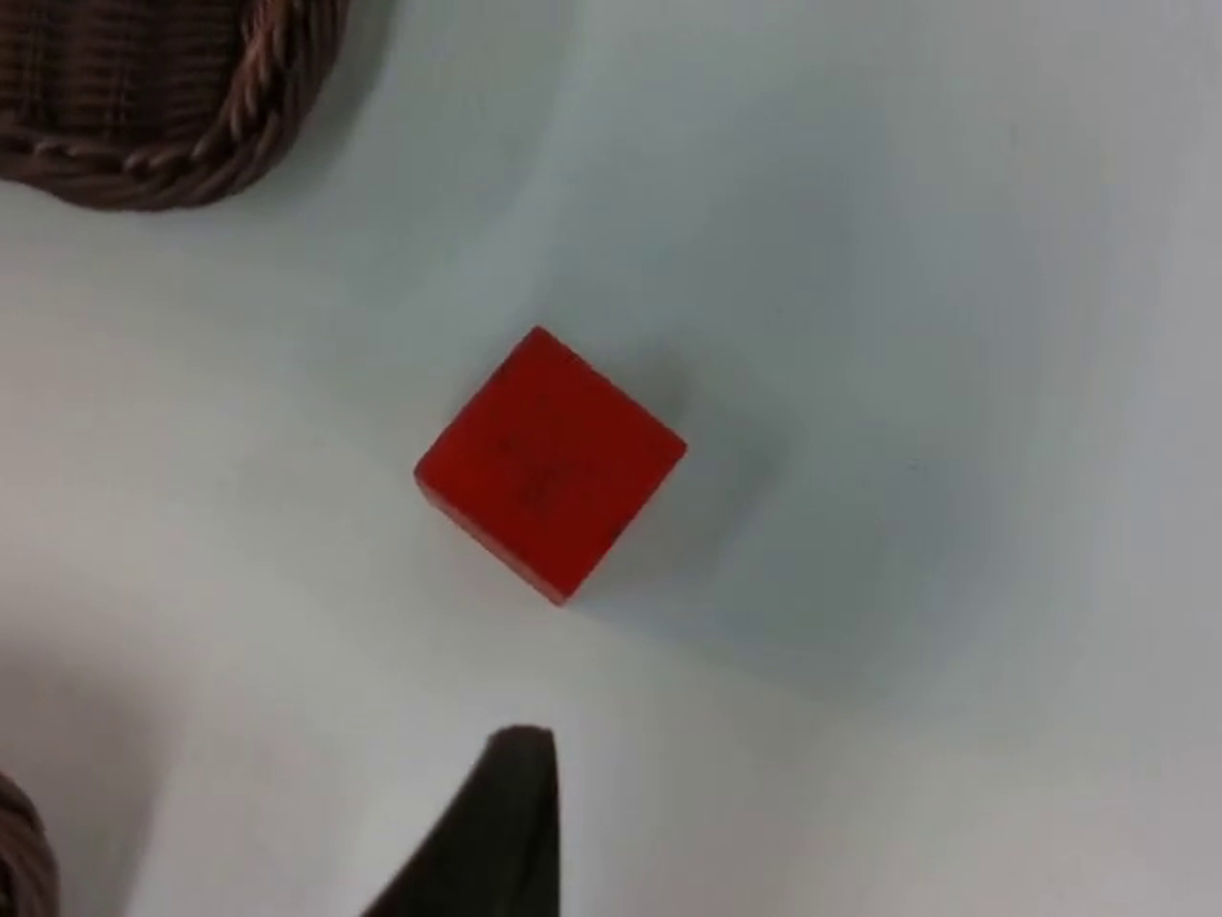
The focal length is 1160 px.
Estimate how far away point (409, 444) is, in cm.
33.1
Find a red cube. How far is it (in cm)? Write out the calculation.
Location: (548, 461)
Opposite edges: (483, 544), (612, 383)
Size in the image = √((612 − 483)² + (544 − 383)²) = 206 px
Physical size ≈ 5.1 cm
Depth = focal length × physical size / size in the image = 1160 × 5.1 / 206 = 28.7 cm
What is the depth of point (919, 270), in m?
0.356
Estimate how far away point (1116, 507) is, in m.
0.347
